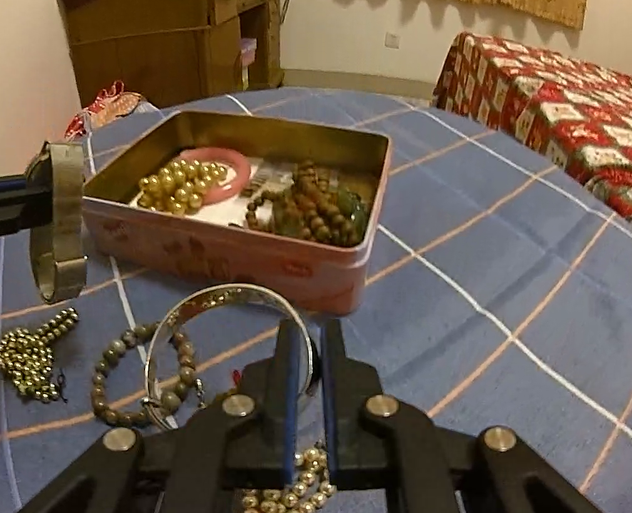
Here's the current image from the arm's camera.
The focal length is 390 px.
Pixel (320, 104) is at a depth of 43.7 cm.
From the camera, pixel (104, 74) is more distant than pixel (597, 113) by 58.7 cm.
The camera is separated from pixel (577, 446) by 14.8 cm.
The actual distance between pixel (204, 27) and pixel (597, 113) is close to 110.1 cm.
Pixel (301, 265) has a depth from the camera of 20.3 cm.
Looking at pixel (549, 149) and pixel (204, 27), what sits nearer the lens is pixel (549, 149).
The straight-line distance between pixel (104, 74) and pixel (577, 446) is 154.6 cm.
